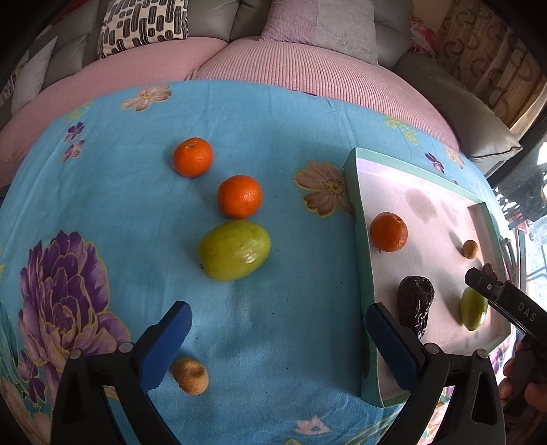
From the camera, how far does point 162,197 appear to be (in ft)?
0.540

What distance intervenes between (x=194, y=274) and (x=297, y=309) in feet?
0.260

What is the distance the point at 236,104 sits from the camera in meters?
0.232

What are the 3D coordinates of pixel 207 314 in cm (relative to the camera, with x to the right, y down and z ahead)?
(-4.8, 5.0, 13.3)

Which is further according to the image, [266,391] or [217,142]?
[217,142]

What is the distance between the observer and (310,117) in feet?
0.803

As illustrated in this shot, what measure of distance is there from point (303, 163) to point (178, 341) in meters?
0.193

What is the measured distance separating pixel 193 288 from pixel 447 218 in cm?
31.0

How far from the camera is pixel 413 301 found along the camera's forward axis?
0.132 m

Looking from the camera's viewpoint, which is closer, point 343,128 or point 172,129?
point 172,129

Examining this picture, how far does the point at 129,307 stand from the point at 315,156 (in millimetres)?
228

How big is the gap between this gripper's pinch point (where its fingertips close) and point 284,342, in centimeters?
3.6

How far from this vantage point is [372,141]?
24.8 cm

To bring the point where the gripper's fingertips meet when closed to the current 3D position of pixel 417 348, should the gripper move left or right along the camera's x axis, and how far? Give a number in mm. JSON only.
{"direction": "right", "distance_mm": 58}

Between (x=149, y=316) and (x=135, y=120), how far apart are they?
0.815 ft

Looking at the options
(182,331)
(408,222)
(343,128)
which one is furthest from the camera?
(343,128)

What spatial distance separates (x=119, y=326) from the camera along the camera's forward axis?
115 mm

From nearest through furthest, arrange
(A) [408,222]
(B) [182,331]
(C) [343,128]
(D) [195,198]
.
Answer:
(B) [182,331], (D) [195,198], (A) [408,222], (C) [343,128]

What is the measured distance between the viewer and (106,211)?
14.7cm

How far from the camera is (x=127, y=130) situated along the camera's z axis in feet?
0.620

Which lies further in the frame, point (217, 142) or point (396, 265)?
point (217, 142)

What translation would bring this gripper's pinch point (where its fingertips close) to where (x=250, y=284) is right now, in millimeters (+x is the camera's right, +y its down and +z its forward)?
(-19, -4, 17)

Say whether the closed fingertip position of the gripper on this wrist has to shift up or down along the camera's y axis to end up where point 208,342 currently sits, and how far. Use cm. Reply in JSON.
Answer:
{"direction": "down", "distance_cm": 3.4}

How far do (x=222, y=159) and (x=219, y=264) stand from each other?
11.9cm

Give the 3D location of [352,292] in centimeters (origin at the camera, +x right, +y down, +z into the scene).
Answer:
(6.0, 4.1, 15.7)

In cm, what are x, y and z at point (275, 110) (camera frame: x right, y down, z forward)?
(-0.3, -17.2, 23.8)

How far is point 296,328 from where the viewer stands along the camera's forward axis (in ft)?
0.459
